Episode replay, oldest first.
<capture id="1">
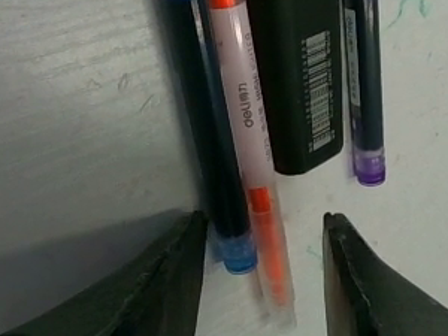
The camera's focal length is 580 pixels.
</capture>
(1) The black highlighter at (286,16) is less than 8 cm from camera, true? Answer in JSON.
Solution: {"result": false}
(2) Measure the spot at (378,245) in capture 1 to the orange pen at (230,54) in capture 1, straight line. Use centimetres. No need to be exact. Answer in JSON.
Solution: {"result_cm": 11}
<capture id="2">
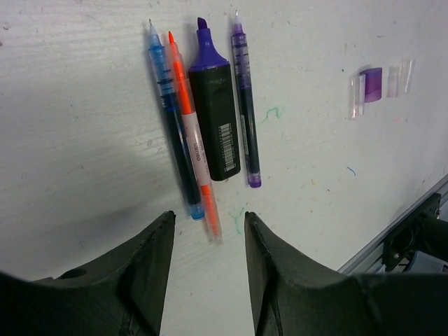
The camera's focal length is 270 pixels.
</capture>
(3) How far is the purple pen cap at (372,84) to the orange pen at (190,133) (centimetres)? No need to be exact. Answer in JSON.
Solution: {"result_cm": 21}
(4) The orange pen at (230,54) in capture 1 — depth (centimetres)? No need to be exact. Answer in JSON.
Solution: {"result_cm": 14}
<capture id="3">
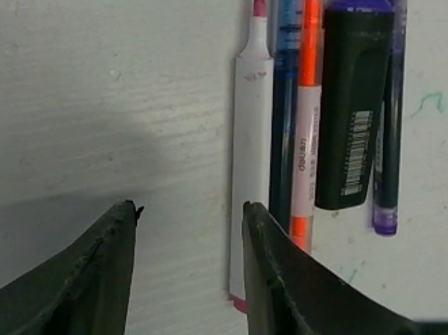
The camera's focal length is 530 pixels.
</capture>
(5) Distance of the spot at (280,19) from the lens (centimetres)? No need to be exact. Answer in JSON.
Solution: {"result_cm": 17}
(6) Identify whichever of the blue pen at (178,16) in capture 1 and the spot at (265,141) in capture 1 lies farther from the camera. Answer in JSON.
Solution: {"result": "spot at (265,141) in capture 1"}
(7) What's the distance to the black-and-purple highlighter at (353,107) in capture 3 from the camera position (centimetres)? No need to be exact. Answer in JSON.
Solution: {"result_cm": 18}
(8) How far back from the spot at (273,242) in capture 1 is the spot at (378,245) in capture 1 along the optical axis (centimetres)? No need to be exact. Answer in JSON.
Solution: {"result_cm": 5}
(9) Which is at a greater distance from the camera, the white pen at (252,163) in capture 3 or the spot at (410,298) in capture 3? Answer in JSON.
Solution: {"result": "spot at (410,298) in capture 3"}
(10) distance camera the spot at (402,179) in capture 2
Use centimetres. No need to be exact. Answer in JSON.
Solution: {"result_cm": 41}
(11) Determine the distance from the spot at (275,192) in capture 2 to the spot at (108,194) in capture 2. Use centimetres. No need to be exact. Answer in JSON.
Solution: {"result_cm": 14}
